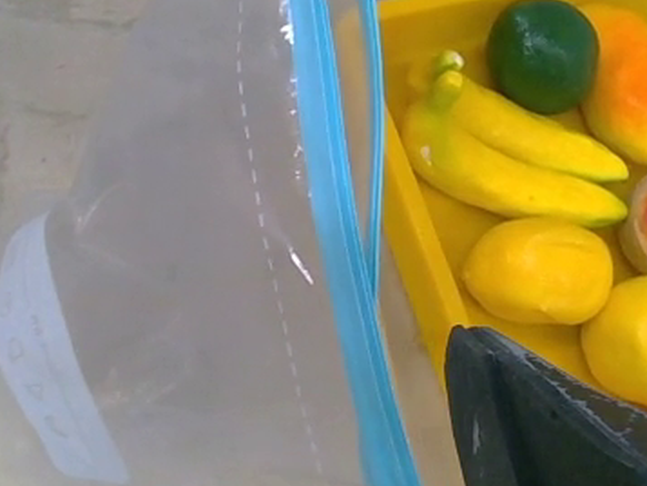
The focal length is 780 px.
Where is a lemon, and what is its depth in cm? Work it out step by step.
Position in the image: (537, 272)
Edges: (537, 218), (537, 323)
Size in pixels = 323 − 218 = 105 px
Real size ≈ 6.0 cm
Depth = focal length × real size / size in pixels = 780 × 6.0 / 105 = 44.6 cm
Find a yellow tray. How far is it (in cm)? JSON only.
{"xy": [441, 19], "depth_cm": 45.9}
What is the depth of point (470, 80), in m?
0.47
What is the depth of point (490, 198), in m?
0.47
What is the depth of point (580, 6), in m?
0.51
